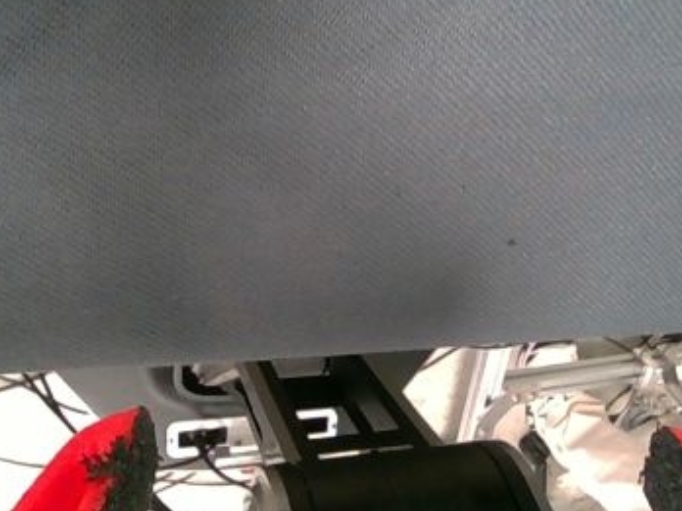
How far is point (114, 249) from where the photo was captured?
0.424 ft

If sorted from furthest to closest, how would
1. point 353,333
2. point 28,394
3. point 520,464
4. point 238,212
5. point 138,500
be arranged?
point 28,394 → point 520,464 → point 353,333 → point 238,212 → point 138,500

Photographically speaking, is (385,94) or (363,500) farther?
(363,500)

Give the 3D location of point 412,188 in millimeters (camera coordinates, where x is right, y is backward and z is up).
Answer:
(13, -139, 12)

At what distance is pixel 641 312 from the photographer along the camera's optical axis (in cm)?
17.3

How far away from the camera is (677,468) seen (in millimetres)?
90

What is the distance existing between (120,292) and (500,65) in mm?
77

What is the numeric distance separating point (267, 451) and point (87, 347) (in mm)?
470

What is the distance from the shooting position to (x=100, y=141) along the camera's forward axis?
0.119m

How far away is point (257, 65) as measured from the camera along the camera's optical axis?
0.119 metres

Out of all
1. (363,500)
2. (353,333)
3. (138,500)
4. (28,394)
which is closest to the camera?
(138,500)

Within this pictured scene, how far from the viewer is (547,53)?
132 millimetres

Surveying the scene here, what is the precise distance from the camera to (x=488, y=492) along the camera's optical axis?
455 mm

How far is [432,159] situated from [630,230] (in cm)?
5.0

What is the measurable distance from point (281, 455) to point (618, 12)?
46.7cm

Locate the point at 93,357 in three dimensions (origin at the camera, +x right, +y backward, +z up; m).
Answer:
(-0.046, -0.139, -0.019)

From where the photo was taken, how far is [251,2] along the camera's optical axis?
11.4 centimetres

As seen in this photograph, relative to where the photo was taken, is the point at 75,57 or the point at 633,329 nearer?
the point at 75,57

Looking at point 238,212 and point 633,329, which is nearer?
point 238,212

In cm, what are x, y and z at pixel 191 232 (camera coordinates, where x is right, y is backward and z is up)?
(-2.6, -13.1, 0.4)

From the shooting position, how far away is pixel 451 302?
0.156m

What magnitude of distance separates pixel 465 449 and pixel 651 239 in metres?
0.354

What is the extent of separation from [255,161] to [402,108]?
2.6 cm
